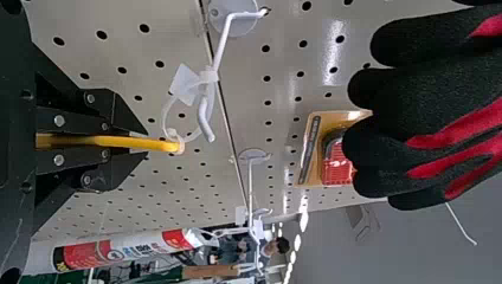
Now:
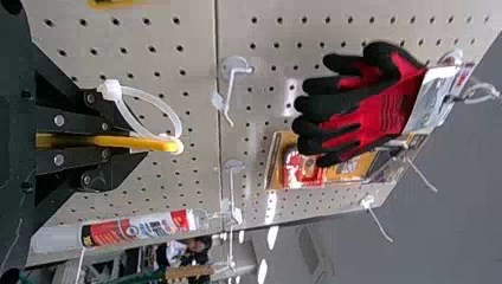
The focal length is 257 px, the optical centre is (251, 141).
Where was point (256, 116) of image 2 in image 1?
[280, 89]
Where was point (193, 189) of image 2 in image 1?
[205, 183]
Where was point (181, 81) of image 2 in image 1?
[148, 43]
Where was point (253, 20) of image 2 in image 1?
out of view
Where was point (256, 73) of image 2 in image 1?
[274, 18]
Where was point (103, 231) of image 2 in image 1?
[79, 256]
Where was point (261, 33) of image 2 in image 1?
out of view
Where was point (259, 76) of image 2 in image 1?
[281, 23]
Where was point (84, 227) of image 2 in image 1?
[56, 250]
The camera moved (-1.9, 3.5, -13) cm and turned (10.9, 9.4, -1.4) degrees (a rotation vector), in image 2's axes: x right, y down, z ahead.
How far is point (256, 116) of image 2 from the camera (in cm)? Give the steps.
Same point in image 1: (280, 89)
Lens distortion: small
With the camera's turn undone = (280, 89) rotated by (-10.9, -9.4, 1.4) degrees = (238, 139)
Parallax in y = 139 − 116 = 23 px
Pixels from centre = 139 − 141 = -2 px
Depth = (focal length × move down − pixels from centre × move ahead) ÷ parallax = (257 × 3.5 − (-2) × (-13)) ÷ 23 = (899.5 − 26) ÷ 23 = 873.5 ÷ 23 = 38.0 cm
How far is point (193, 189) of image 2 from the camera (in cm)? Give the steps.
Same point in image 1: (205, 183)
Lens distortion: small
With the camera's turn undone = (205, 183) rotated by (-10.9, -9.4, 1.4) degrees = (154, 237)
Parallax in y = 237 − 189 = 48 px
Pixels from centre = 237 − 141 = 96 px
Depth = (focal length × move down − pixels from centre × move ahead) ÷ parallax = (257 × 3.5 − 96 × (-13)) ÷ 48 = (899.5 − (-1248)) ÷ 48 = 2147.5 ÷ 48 = 44.7 cm
